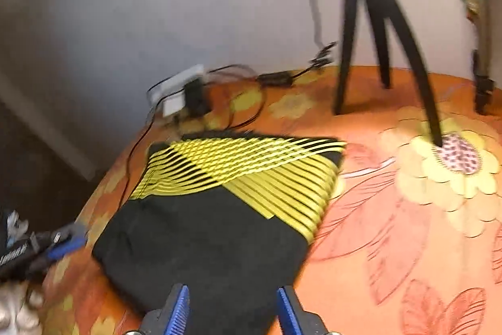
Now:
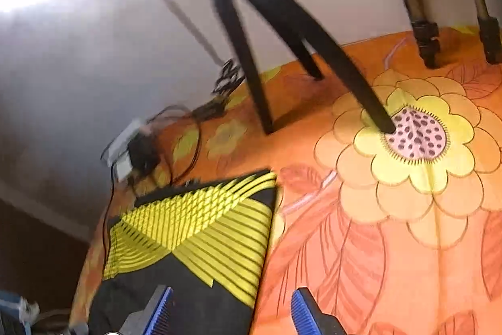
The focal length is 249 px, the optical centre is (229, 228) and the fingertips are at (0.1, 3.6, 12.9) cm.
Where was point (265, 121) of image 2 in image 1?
[338, 104]
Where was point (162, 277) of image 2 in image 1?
[207, 204]
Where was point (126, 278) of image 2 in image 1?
[161, 201]
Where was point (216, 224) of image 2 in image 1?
[280, 168]
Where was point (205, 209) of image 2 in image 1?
[270, 155]
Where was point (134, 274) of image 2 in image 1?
[171, 198]
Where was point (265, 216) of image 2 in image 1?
[333, 172]
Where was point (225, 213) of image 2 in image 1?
[292, 161]
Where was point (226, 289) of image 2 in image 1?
[286, 223]
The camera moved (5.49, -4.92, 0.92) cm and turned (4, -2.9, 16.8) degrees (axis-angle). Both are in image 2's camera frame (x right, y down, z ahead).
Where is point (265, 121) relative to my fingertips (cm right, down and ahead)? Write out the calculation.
Match in image 1: (338, 104)
Lens distortion: too large to triangulate
Depth by eye: about 22.6 cm
Right of the camera: about 3.5 cm
Down from the camera: about -10.5 cm
From the fingertips = (right, down, depth) - fingertips = (3.5, -10.5, 22.6) - (0.1, 3.6, 12.9) = (3.4, -14.1, 9.7) cm
Between the fingers? no
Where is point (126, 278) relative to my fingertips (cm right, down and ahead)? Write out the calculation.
Match in image 1: (161, 201)
Lens distortion: too large to triangulate
Depth by eye: about 27.5 cm
Right of the camera: about -12.3 cm
Down from the camera: about 5.9 cm
From the fingertips = (right, down, depth) - fingertips = (-12.3, 5.9, 27.5) - (0.1, 3.6, 12.9) = (-12.4, 2.3, 14.6) cm
Between the fingers? no
